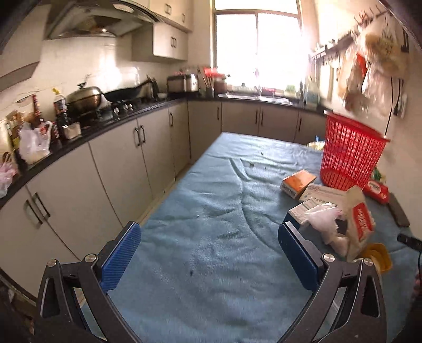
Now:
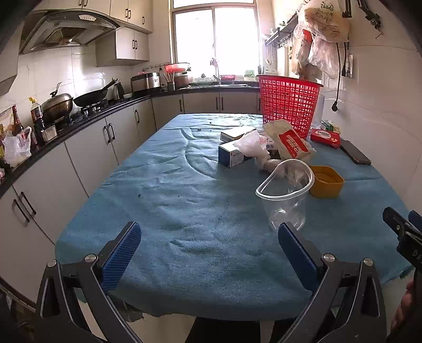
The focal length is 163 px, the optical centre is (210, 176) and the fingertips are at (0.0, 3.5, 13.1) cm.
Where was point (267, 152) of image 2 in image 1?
[336, 227]
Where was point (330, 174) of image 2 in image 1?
[380, 250]
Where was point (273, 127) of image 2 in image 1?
[348, 199]
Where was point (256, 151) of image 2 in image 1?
[327, 227]
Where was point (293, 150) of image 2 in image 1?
[360, 229]
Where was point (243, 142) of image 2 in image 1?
[317, 217]
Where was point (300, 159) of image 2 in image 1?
[364, 239]
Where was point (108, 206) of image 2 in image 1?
[150, 280]
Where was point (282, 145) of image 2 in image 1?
[353, 222]
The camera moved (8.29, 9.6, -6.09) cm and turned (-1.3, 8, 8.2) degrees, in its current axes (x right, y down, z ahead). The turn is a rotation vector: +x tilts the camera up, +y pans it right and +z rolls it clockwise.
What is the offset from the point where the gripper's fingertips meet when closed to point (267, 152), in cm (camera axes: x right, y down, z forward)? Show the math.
Same point in image 1: (336, 227)
Lens distortion: too large to triangulate
Depth ≈ 29.0 cm
Right of the camera ≈ 10.8 cm
Down from the camera ≈ -4.4 cm
From the fingertips = (right, down, depth) - fingertips = (10.8, -4.4, 29.0) - (0.0, 3.5, 13.1) = (10.8, -7.9, 15.9) cm
Is that point where the fingertips would close? no
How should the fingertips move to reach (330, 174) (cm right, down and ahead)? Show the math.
Same point in image 1: (380, 250)
Lens distortion: too large to triangulate
Depth ≈ 24.9 cm
Right of the camera ≈ 23.1 cm
Down from the camera ≈ -0.3 cm
From the fingertips = (right, down, depth) - fingertips = (23.1, -0.3, 24.9) - (0.0, 3.5, 13.1) = (23.1, -3.8, 11.8) cm
Is that point where the fingertips would close? no
